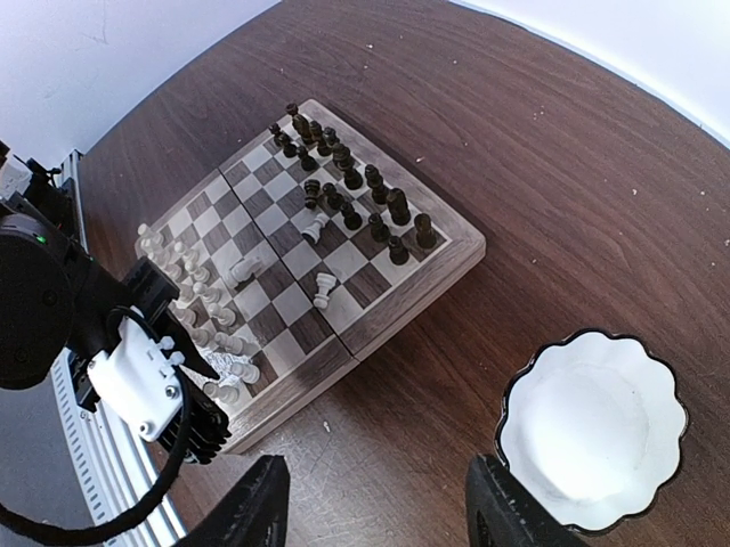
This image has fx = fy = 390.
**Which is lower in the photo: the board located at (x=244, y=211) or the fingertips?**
the fingertips

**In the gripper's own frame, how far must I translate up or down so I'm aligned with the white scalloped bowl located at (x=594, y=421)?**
11.2 cm down

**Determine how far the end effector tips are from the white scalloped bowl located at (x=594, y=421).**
around 22.9 cm

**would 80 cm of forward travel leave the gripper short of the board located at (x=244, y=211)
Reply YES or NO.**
NO

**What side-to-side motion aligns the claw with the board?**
13.4 cm left

